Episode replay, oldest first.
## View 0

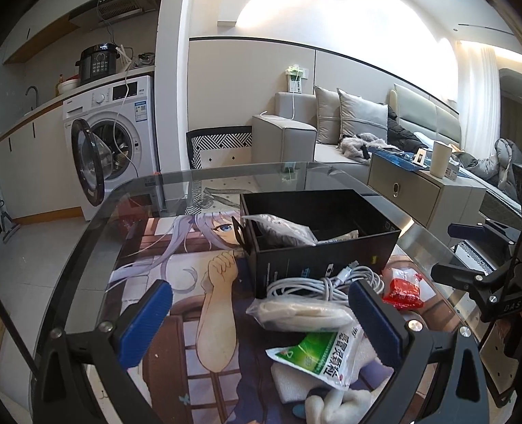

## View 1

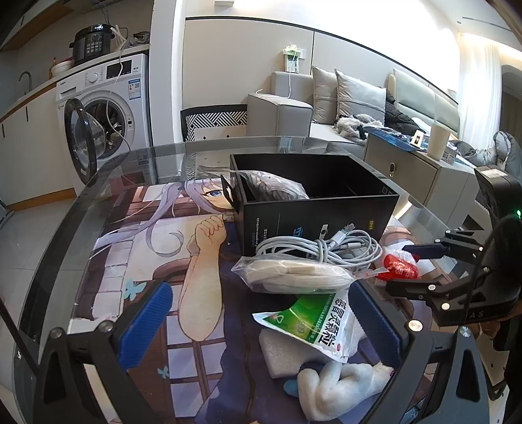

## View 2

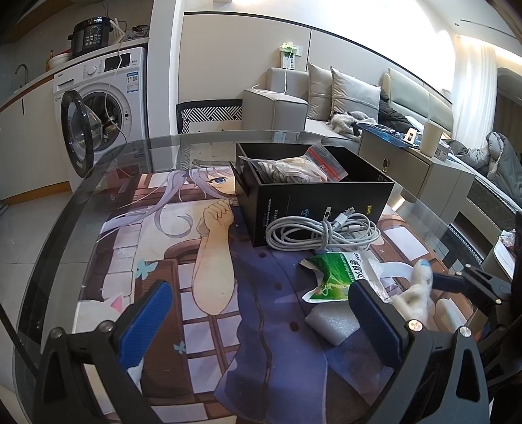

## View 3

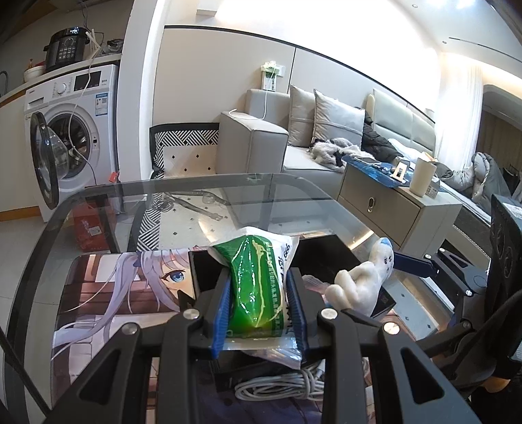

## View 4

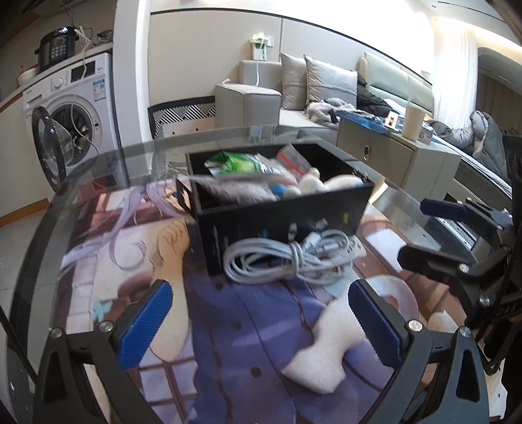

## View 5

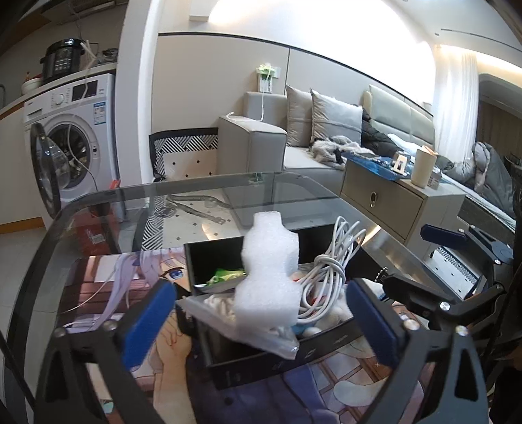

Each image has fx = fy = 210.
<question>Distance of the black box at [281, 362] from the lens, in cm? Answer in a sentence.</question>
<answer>The black box at [281, 362] appears at a camera distance of 12.6 centimeters.</answer>
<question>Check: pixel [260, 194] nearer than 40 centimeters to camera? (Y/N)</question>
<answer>N</answer>
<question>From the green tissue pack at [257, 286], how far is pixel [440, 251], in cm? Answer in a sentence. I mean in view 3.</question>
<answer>Measured in 3D, the distance from the green tissue pack at [257, 286] to pixel [440, 251] is 20.2 centimeters.</answer>
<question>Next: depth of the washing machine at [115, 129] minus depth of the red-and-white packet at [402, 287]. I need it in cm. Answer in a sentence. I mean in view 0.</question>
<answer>Measured from the camera, the washing machine at [115, 129] sits behind the red-and-white packet at [402, 287] by 70.8 centimeters.</answer>
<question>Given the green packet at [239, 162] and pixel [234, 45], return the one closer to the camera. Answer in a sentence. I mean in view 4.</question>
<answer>Comparing how far the green packet at [239, 162] and pixel [234, 45] are from the camera, the nearer is the green packet at [239, 162].</answer>
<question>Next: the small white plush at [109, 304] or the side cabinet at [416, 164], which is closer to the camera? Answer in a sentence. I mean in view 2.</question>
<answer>Depth-wise, of the small white plush at [109, 304] and the side cabinet at [416, 164], the nearer is the small white plush.</answer>
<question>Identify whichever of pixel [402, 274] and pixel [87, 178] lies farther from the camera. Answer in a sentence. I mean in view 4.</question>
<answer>Of pixel [402, 274] and pixel [87, 178], the more distant from the viewpoint is pixel [87, 178].</answer>
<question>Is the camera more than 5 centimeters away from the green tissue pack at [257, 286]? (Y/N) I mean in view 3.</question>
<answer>Y</answer>
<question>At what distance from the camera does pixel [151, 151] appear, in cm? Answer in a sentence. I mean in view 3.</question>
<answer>Relative to the camera, pixel [151, 151] sits at a depth of 134.2 centimeters.</answer>
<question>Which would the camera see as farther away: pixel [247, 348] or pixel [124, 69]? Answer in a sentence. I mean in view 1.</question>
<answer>Of pixel [247, 348] and pixel [124, 69], the camera is farther from pixel [124, 69].</answer>
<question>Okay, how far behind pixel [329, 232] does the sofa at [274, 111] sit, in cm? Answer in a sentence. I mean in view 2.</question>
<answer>Seen from the camera, the sofa at [274, 111] lies further off than pixel [329, 232] by about 72.3 centimeters.</answer>
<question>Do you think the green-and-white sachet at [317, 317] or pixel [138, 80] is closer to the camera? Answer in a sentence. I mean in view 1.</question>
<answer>Of the two, the green-and-white sachet at [317, 317] and pixel [138, 80], the one nearest the camera is the green-and-white sachet at [317, 317].</answer>
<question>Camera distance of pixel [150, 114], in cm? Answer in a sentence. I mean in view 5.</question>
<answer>Pixel [150, 114] sits 125.5 centimeters from the camera.</answer>
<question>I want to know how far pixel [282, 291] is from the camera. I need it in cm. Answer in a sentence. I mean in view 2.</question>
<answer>The camera is separated from pixel [282, 291] by 17.8 centimeters.</answer>
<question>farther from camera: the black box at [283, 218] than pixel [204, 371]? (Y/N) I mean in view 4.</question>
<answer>Y</answer>
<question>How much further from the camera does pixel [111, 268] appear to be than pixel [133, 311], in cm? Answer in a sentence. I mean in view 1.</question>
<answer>The additional distance from the camera to pixel [111, 268], beyond pixel [133, 311], is 11.3 centimeters.</answer>
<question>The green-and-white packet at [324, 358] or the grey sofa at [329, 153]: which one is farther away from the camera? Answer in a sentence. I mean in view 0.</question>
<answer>From the camera's viewpoint, the farther of the green-and-white packet at [324, 358] and the grey sofa at [329, 153] is the grey sofa.</answer>
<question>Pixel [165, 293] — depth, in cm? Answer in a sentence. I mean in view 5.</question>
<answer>Pixel [165, 293] sits 9.2 centimeters from the camera.</answer>
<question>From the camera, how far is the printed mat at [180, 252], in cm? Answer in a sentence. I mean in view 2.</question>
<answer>The printed mat at [180, 252] appears at a camera distance of 20.3 centimeters.</answer>
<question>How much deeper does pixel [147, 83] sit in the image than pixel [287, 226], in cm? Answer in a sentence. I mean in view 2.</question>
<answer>Subtracting the depth of pixel [287, 226] from that of pixel [147, 83] gives 64.1 centimeters.</answer>
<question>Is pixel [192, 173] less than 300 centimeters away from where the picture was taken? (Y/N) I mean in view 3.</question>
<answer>Y</answer>
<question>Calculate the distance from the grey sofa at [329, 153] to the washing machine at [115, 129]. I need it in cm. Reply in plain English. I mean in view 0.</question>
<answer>Straight-line distance, the grey sofa at [329, 153] to the washing machine at [115, 129]: 129.4 centimeters.</answer>
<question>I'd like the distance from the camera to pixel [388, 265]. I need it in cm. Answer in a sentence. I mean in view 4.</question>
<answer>The depth of pixel [388, 265] is 20.3 centimeters.</answer>
